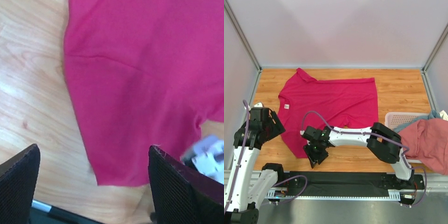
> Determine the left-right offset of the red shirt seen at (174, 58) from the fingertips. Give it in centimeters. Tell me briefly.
From here, 10.2 centimetres right.
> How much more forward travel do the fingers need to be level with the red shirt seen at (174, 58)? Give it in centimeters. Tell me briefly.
Close to 18.5 centimetres.
